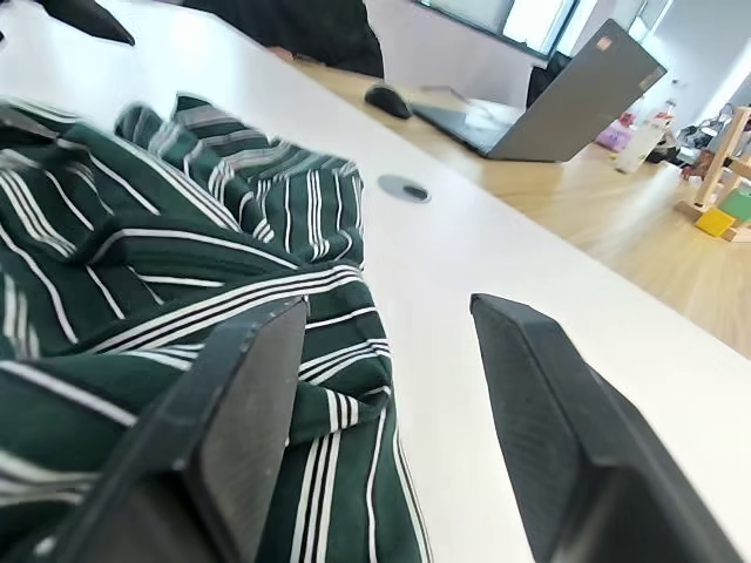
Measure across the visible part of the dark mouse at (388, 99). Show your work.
Real span: about 8.6 cm
Edge pixels: (368, 89), (412, 111)
Span in the image = sqrt((412 - 368)^2 + (111 - 89)^2) = 49 px
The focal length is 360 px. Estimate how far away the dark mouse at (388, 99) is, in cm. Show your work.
Distance = focal length * real span / span in the image = 360 * 8.6 / 49 = 63.2 cm
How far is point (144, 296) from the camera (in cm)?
15.6
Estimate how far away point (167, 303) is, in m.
0.159
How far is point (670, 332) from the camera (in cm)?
32.3
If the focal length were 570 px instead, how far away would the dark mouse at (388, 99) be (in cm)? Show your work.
Distance = focal length * real span / span in the image = 570 * 8.6 / 49 = 100.0 cm
